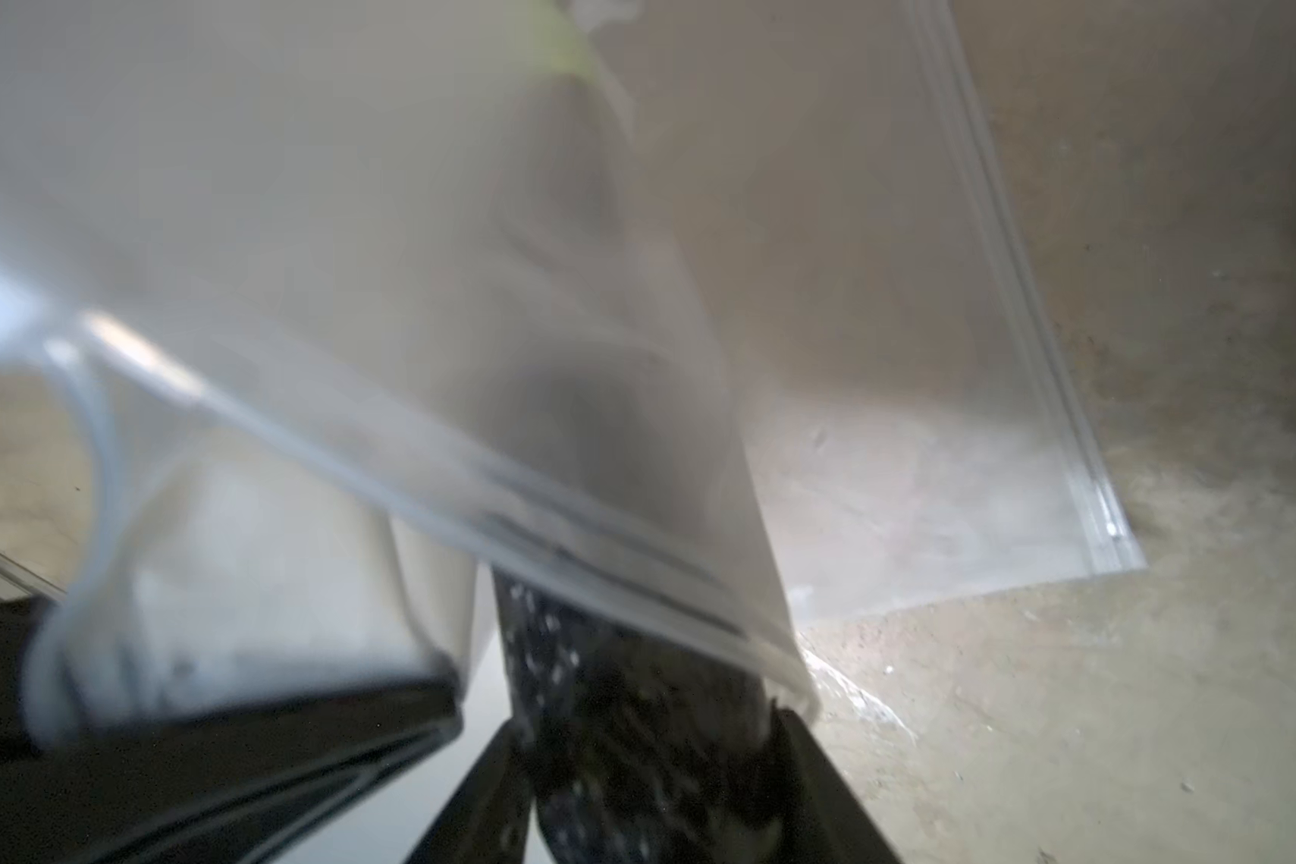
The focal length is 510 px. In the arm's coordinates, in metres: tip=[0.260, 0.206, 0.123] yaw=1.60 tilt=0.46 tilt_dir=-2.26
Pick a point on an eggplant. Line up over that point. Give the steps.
Eggplant: at (629, 804)
Going straight down, the gripper lands at: (648, 745)
Error right in the image ≈ 0.005 m, after correcting for the viewing angle (in raw pixels, the point is left of the landing spot)
Error up in the image ≈ 0.007 m, after correcting for the viewing angle (in raw pixels, the point is below the landing spot)
Image right, in the arm's axes = (cos(yaw), sin(yaw)) = (cos(1.60), sin(1.60)) = (-0.029, 1.000)
Image up, in the arm's axes = (-sin(yaw), cos(yaw)) = (-1.000, -0.029)
Move = error right × image right + error up × image up = 0.005 × (-0.029, 1.000) + 0.007 × (-1.000, -0.029) = (-0.007, 0.005) m
New position = tip + move = (0.260, 0.206) + (-0.007, 0.005) = (0.253, 0.211) m
Distance to move = √((-0.007)² + 0.005²) = 0.009 m
Lined up before the move (within 0.02 m)? 0.009 < 0.02, so yes
